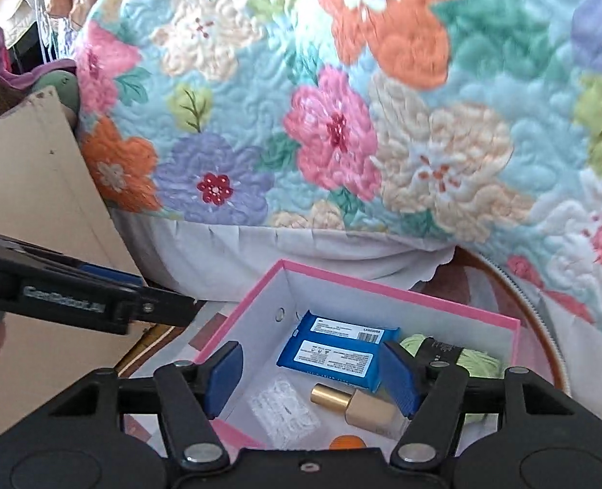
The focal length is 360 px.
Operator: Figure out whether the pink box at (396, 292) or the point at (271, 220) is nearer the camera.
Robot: the pink box at (396, 292)
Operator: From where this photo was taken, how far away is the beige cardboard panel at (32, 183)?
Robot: around 33 centimetres
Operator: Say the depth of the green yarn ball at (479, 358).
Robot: around 32 centimetres
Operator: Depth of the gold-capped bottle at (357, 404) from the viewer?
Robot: around 35 centimetres
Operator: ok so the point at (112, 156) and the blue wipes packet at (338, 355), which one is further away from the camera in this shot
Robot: the point at (112, 156)
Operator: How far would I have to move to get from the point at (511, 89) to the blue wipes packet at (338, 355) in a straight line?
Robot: around 32 centimetres
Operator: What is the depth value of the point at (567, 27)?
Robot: around 14 centimetres
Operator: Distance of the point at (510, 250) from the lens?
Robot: around 29 centimetres
